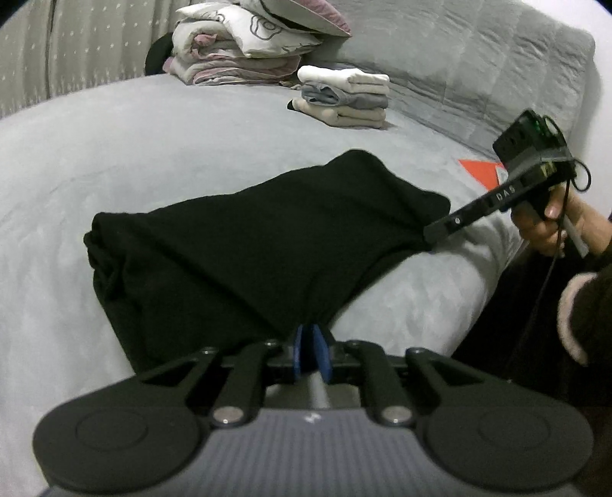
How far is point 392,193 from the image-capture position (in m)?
0.294

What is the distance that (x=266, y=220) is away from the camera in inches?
8.60

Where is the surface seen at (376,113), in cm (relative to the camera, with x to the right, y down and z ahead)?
(16.1, -38.0, 64.4)

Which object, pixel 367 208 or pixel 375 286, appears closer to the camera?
pixel 375 286

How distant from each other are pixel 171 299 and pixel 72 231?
0.161 metres

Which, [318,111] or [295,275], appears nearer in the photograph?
[295,275]

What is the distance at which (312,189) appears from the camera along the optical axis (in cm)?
27.0

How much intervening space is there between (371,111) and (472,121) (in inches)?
13.40

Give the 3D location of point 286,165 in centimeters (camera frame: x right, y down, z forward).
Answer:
(-3.7, -13.3, 37.2)

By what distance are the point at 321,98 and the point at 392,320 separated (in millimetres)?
573

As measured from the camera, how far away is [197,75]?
84.5 cm

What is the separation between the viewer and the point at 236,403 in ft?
0.205

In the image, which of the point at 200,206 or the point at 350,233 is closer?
the point at 200,206

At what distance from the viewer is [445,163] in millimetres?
536

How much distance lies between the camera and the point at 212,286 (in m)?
0.162

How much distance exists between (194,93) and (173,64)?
0.616 meters

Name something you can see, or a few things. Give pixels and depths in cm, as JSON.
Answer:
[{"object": "black garment", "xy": [268, 237], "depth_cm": 20.7}, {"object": "pillow", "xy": [249, 50], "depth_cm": 79.3}, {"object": "grey bed", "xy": [115, 134], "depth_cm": 38.9}, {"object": "grey headboard", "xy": [478, 69], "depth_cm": 60.7}]

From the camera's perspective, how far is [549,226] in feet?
0.760
